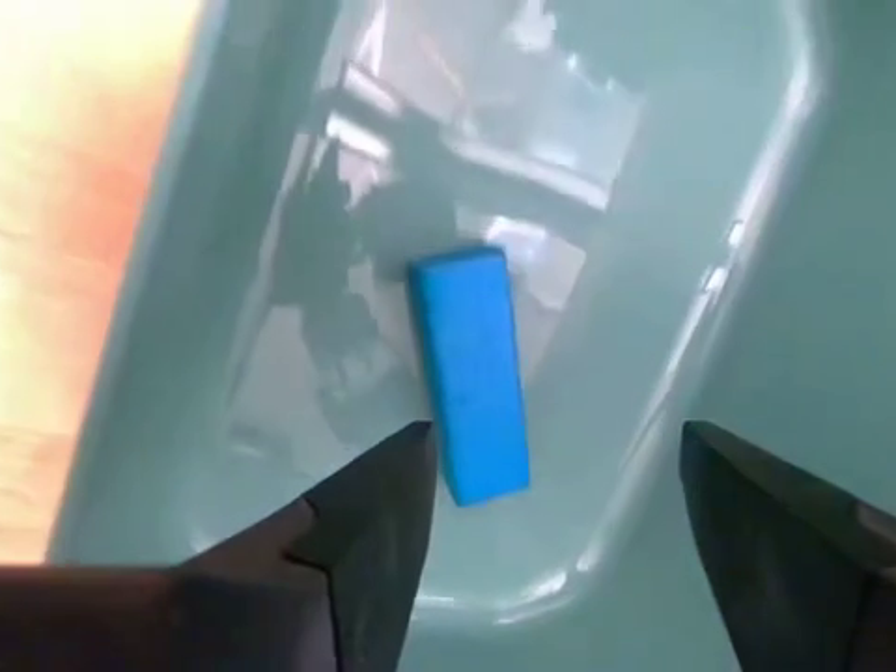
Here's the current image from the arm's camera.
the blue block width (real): 25 mm
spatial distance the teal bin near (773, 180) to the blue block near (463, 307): 120 mm
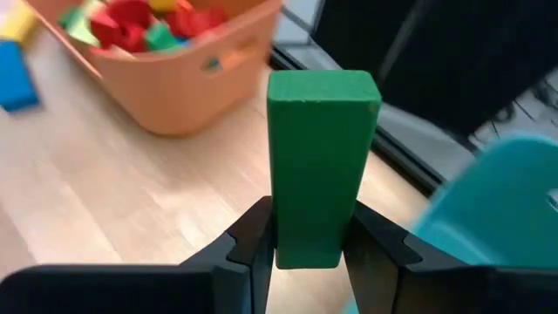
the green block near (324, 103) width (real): 24 mm
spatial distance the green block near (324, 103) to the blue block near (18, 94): 350 mm
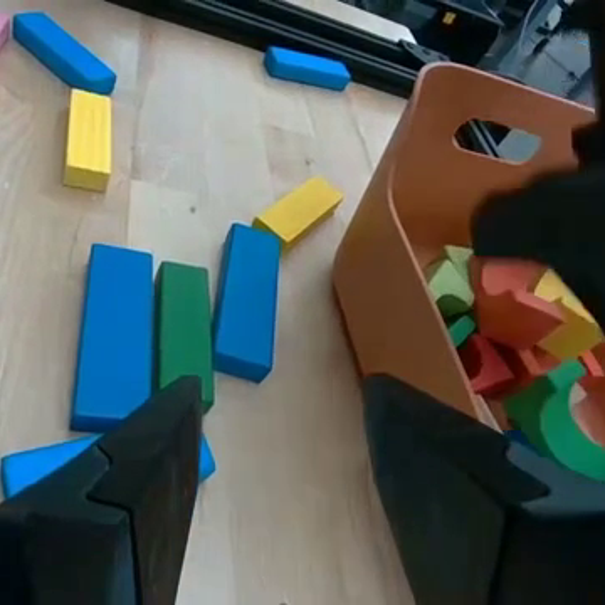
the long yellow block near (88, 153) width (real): 24 mm
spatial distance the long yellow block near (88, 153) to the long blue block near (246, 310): 123 mm
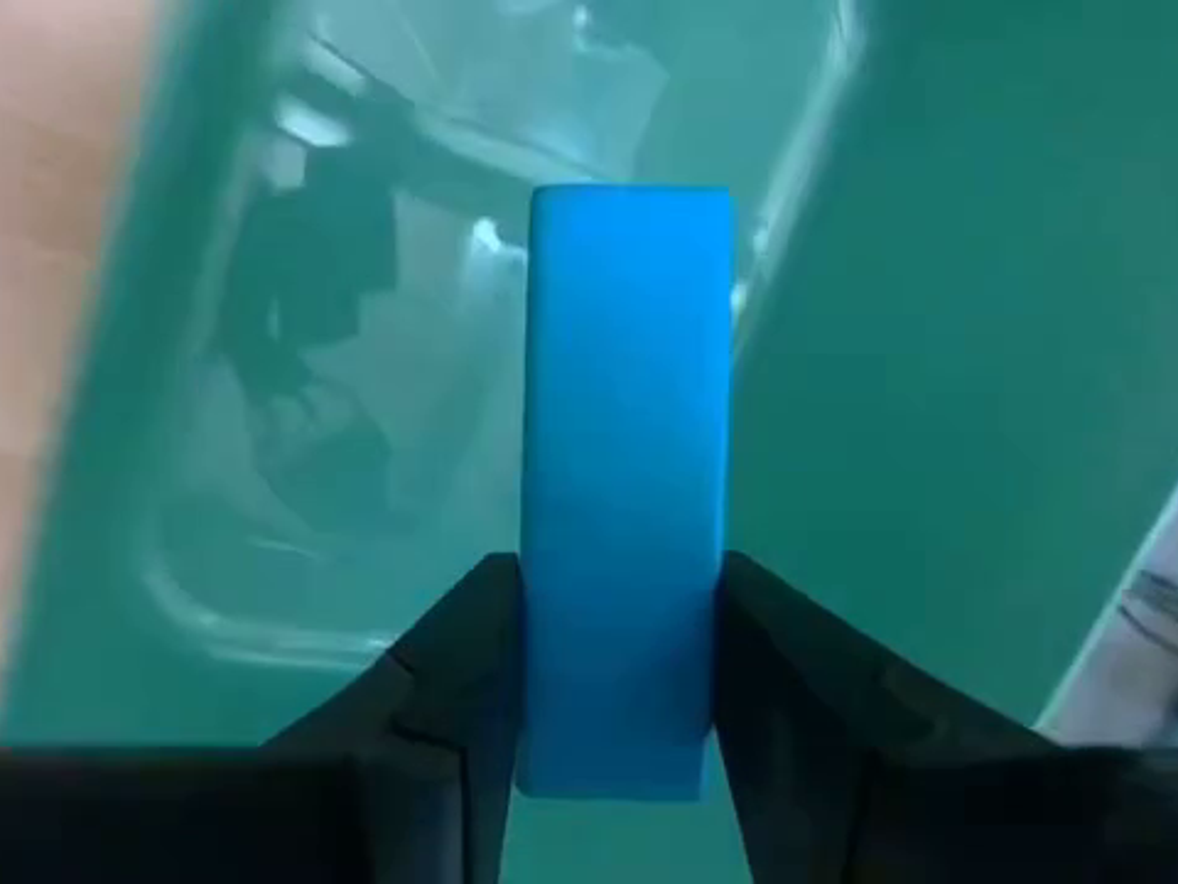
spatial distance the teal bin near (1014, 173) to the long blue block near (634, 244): 140 mm
